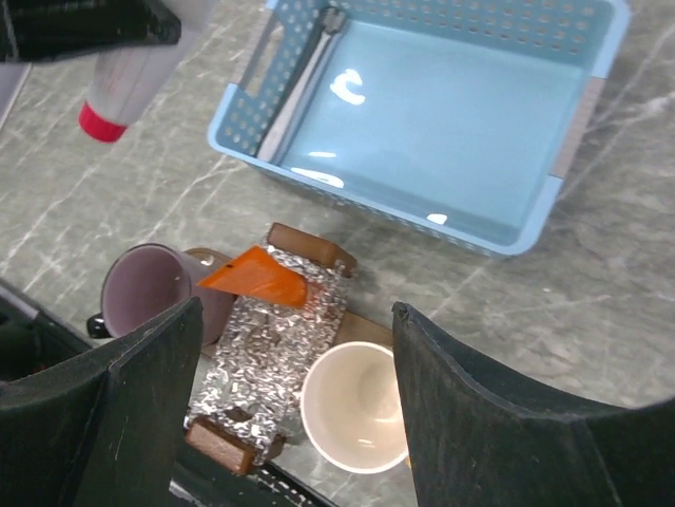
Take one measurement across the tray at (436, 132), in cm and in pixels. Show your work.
Physical size ≈ 29.4 cm
Edge pixels: (261, 23), (581, 136)
Size in the image = sqrt((581 - 261)^2 + (136 - 23)^2) = 339 px
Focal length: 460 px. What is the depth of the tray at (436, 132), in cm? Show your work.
Depth = focal length * physical size / size in the image = 460 * 29.4 / 339 = 39.9 cm
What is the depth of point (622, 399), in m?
0.356
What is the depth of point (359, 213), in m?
0.453
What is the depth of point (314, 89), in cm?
48.9
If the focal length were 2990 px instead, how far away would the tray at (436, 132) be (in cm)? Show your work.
Depth = focal length * physical size / size in the image = 2990 * 29.4 / 339 = 259.3 cm
